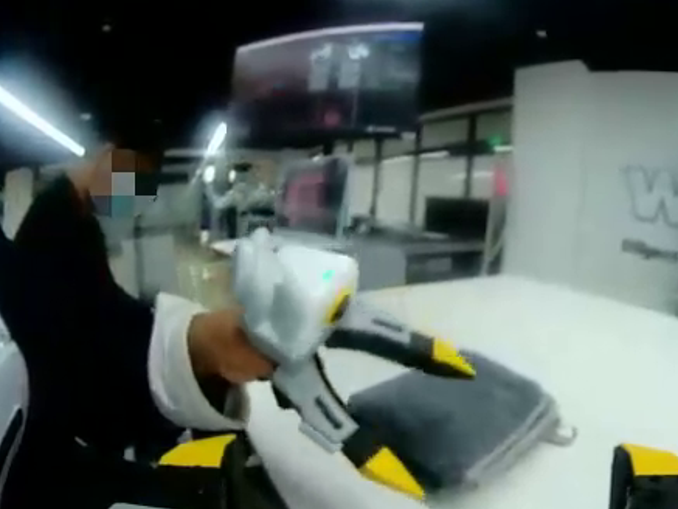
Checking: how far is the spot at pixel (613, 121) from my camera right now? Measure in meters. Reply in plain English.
The camera is separated from the spot at pixel (613, 121) by 1.921 meters.

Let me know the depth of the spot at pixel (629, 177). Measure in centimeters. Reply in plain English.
The spot at pixel (629, 177) is at a depth of 185.9 centimeters.

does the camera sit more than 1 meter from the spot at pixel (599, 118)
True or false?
true

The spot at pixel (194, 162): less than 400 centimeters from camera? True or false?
false

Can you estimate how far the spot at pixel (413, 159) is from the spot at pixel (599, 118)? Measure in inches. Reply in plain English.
From the spot at pixel (599, 118) to the spot at pixel (413, 159) it is 111.8 inches.

